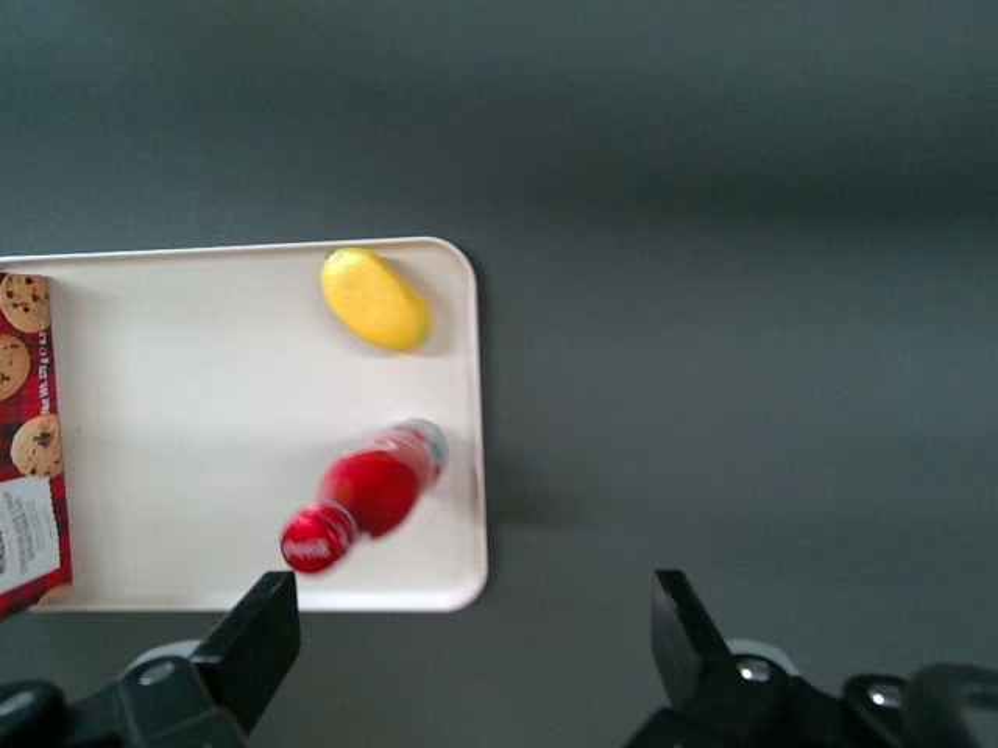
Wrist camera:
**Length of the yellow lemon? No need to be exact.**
around 81 millimetres

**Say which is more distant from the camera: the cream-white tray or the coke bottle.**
the cream-white tray

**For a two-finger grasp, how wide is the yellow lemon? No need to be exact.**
around 49 millimetres

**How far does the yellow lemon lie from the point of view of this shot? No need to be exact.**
around 385 millimetres

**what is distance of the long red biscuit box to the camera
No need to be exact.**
around 416 millimetres

